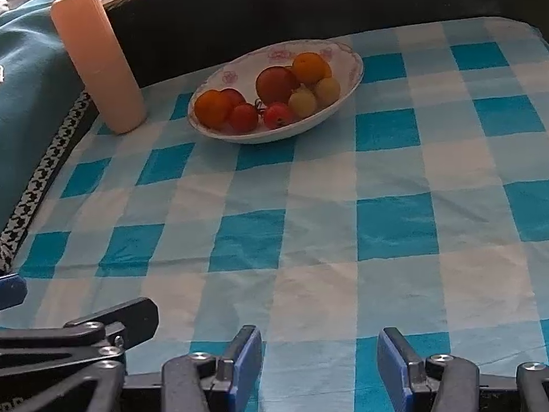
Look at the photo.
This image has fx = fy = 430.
Rotate the picture 90 degrees anticlockwise: which edge, top or bottom, is the blue-checked cloth near column 372, row 213 now closer to?
=> top
To get the dark red apple sliding toward the tall peach-coloured cylinder near column 98, row 60, which side of it do I hit, right or left, camera view?
=> right
If the robot grabbed the tall peach-coloured cylinder near column 98, row 60 when it meant to grab the dark red apple, did it err to the left or right?
=> left
